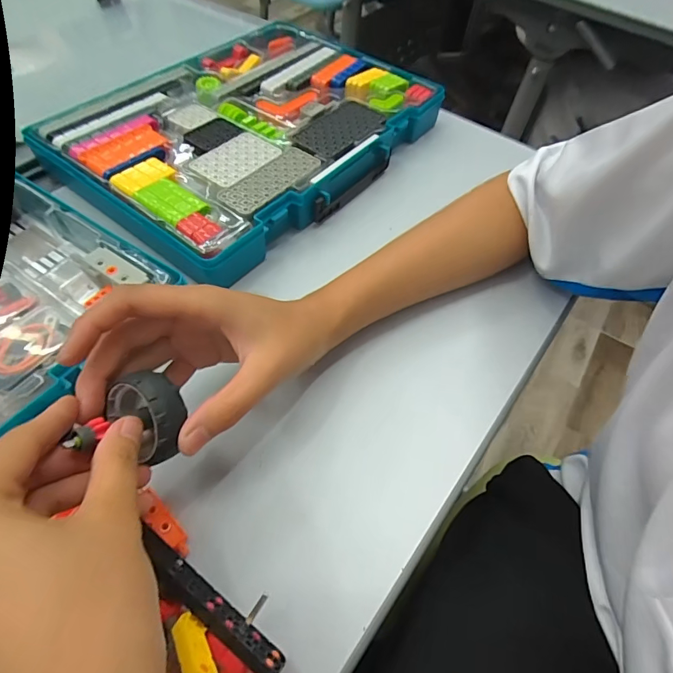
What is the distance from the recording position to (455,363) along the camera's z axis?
333 millimetres

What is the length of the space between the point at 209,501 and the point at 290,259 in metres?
0.207

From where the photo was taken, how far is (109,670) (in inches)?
4.92

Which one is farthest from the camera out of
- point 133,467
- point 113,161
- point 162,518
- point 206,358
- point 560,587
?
point 113,161

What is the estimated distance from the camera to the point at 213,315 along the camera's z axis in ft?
0.785

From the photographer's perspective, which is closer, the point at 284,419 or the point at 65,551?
the point at 65,551

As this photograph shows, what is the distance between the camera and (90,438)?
0.667 ft

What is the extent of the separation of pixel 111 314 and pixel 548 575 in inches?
13.52

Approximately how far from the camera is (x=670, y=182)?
23.5cm

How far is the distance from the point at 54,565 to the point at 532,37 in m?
1.127

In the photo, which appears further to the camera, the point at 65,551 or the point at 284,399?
the point at 284,399

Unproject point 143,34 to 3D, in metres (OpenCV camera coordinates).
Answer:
(-0.292, -0.456, 0.648)

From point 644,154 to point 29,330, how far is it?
1.285 ft

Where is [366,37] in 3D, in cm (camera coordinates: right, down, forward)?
(8.6, -87.4, 125.0)

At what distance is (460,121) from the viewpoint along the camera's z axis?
51.9cm

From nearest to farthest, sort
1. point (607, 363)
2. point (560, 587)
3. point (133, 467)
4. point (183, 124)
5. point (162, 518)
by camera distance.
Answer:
point (133, 467)
point (162, 518)
point (560, 587)
point (183, 124)
point (607, 363)

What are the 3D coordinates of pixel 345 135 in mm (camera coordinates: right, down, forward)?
(9, -201, 429)

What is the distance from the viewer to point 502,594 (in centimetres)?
30.9

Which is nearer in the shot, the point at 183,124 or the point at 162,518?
the point at 162,518

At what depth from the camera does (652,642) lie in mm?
212

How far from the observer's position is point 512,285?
0.377 meters

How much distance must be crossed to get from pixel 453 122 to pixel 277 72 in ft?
0.704

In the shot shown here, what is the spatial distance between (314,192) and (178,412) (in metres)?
0.241
